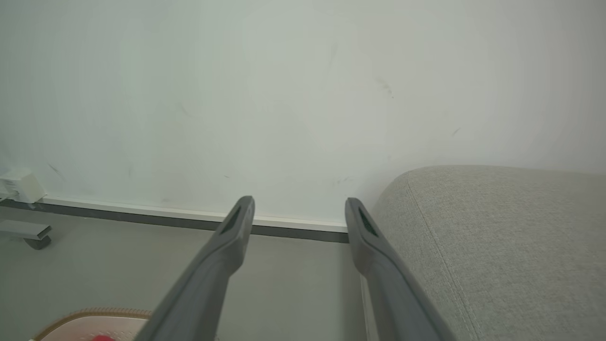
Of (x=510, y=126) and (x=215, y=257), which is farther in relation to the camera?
(x=510, y=126)

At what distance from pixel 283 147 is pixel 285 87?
13.0cm

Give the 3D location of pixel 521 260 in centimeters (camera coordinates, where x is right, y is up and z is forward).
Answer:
(20.6, -6.8, 20.6)

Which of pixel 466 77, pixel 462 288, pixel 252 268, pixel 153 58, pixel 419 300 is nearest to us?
pixel 419 300

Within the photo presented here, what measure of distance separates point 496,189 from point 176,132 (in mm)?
623

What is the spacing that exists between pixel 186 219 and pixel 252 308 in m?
0.350

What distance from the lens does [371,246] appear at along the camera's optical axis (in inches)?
3.15

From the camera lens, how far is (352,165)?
0.543 m

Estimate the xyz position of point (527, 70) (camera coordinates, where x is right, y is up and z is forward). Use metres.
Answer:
(0.409, 0.212, 0.393)

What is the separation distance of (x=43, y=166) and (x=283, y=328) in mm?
843

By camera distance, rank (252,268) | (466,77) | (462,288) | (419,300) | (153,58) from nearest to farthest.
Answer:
(419,300) → (462,288) → (466,77) → (153,58) → (252,268)

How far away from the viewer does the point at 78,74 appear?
49.1 centimetres

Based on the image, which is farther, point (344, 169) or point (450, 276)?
point (344, 169)

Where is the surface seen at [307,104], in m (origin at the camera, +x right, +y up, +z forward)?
(0.011, 0.172, 0.478)

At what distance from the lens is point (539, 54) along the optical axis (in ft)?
1.230

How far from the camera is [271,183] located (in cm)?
59.9

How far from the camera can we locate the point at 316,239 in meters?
0.687

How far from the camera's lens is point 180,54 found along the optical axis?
44.9 centimetres

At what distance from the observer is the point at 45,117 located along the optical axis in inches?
22.08

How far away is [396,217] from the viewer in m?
0.333

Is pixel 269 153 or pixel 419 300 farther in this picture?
pixel 269 153

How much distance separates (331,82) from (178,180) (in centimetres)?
47.0

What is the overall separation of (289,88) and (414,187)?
0.987 feet
